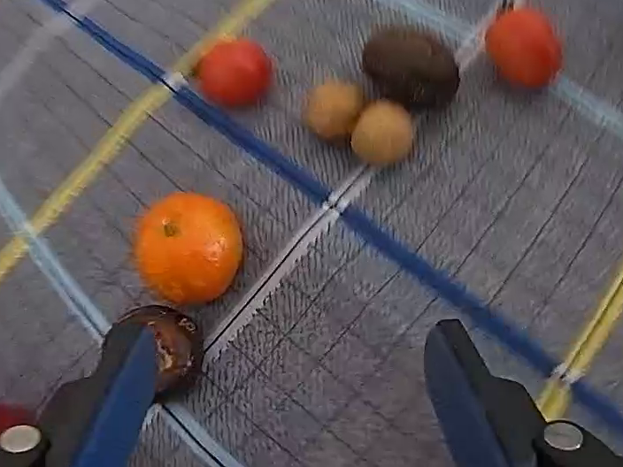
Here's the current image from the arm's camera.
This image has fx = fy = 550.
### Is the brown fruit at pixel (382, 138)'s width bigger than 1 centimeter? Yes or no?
Yes

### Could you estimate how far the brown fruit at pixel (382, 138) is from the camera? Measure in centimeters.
Close to 20.1 centimeters.

